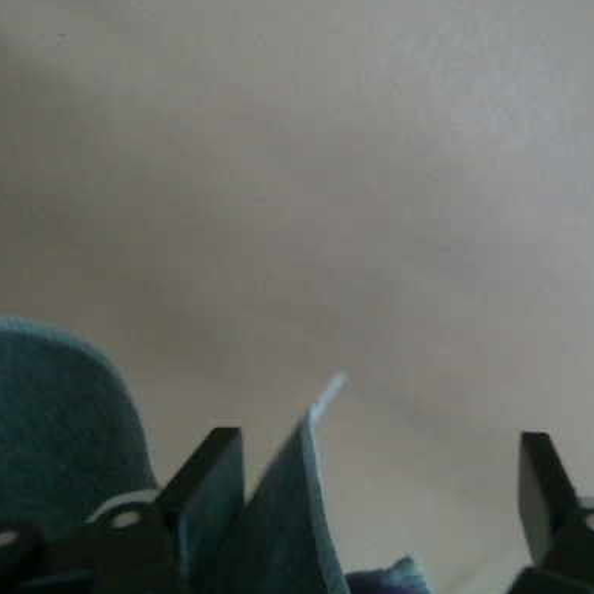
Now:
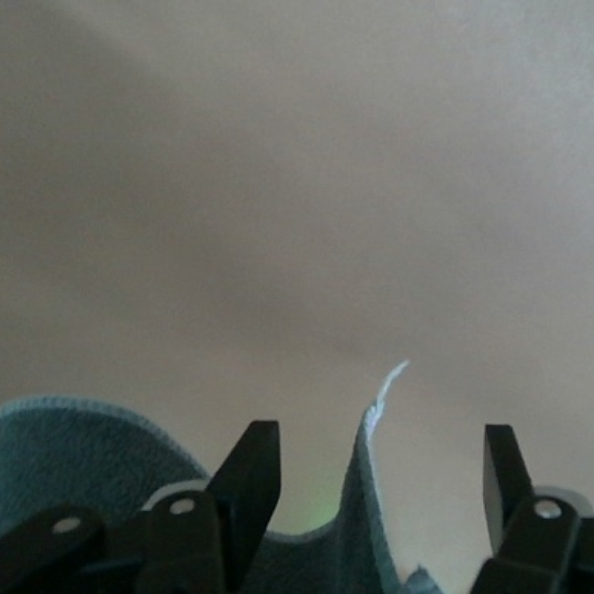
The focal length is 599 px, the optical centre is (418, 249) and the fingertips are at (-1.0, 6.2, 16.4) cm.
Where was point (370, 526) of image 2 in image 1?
[312, 525]
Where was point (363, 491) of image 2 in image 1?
[306, 495]
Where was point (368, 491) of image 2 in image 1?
[312, 497]
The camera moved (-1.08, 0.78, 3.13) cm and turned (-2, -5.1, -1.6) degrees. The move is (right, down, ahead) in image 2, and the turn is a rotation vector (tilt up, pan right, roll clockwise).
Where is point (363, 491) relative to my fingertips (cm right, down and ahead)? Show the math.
Match in image 1: (306, 495)
Lens distortion: too large to triangulate
Depth by eye ≈ 15.1 cm
Right of the camera = (x - centre x) * depth / focal length = (363 - 418) * 15.1 / 599 = -1.4 cm
Down from the camera = (y - centre y) * depth / focal length = (491 - 249) * 15.1 / 599 = 6.1 cm
From the fingertips = (right, down, depth) - fingertips = (-1.4, 6.1, 15.1) - (-1.0, 6.2, 16.4) = (-0.4, -0.1, -1.3) cm
Between the fingers? yes
